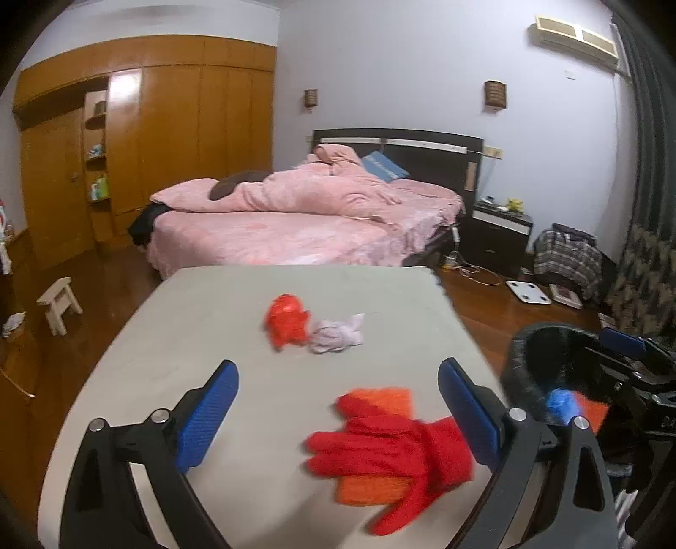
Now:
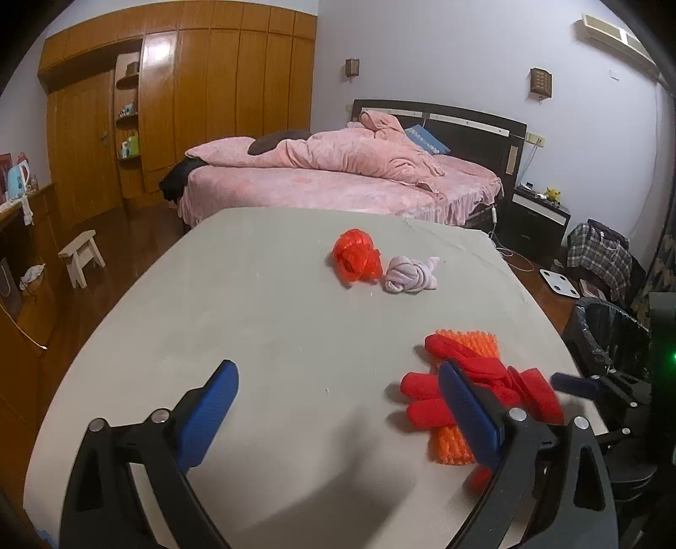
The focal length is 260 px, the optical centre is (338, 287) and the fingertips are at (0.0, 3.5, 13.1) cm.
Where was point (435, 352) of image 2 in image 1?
[345, 411]
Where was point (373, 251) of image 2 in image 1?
[301, 315]
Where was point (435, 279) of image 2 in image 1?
[360, 335]
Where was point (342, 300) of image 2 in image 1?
[271, 365]
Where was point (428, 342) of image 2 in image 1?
[340, 402]
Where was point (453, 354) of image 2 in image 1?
[360, 412]
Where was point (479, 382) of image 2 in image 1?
[381, 437]
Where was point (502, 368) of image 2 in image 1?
[405, 423]
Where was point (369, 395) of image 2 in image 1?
[287, 448]
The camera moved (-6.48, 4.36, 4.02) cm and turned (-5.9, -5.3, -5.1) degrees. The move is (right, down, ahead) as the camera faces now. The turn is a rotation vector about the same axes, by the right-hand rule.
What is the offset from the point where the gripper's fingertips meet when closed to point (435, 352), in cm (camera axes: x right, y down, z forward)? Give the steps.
Same point in image 1: (345, 411)
Lens distortion: too large to triangulate
Depth: about 21.0 cm
Right of the camera: about 8.5 cm
Down from the camera: about 5.7 cm
Offset = (right, down, depth) - fingertips = (8.5, 5.7, 21.0) - (0.0, 3.5, 13.1) = (8.5, 2.2, 7.9) cm
Is that point where the fingertips would close? no
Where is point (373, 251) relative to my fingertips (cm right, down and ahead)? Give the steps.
Same point in image 1: (301, 315)
Lens distortion: small
With the camera's turn undone = (301, 315) rotated by (5.9, 5.3, 5.1) degrees = (324, 286)
Disparity in x = 324 - 373 = -49 px
Pixels from centre = 324 - 338 = -14 px
Depth = (focal length * move right - pixels from centre * move ahead) / disparity = (260 * (-6.48) - (-14) * 4.02) / (-49) = (-1684.8 - (-56.28)) / (-49) = -1628.52 / (-49) = 33.2 cm
Right of the camera = (x - centre x) * depth / focal length = (373 - 338) * 33.2 / 260 = 4.5 cm
Down from the camera = (y - centre y) * depth / focal length = (251 - 287) * 33.2 / 260 = -4.6 cm
Offset = (right, down, depth) - fingertips = (4.5, -4.6, 33.2) - (0.0, 3.5, 13.1) = (4.5, -8.1, 20.1) cm
Is that point where the fingertips would close? no
